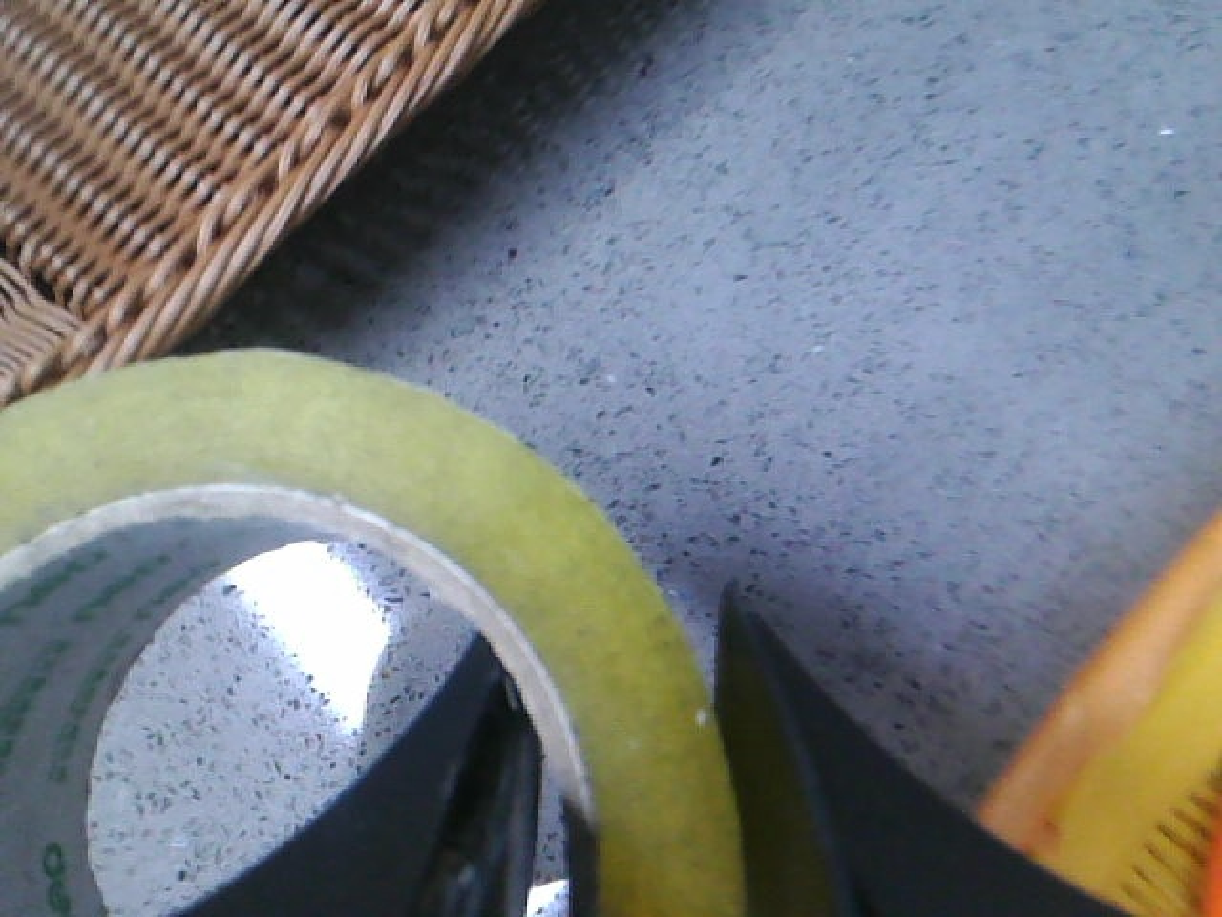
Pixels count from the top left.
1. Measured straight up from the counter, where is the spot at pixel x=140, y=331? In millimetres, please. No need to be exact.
66
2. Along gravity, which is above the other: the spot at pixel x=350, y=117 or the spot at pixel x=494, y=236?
spot at pixel x=350, y=117
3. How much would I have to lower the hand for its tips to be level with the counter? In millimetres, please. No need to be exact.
126
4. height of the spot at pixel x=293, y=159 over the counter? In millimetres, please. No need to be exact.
64
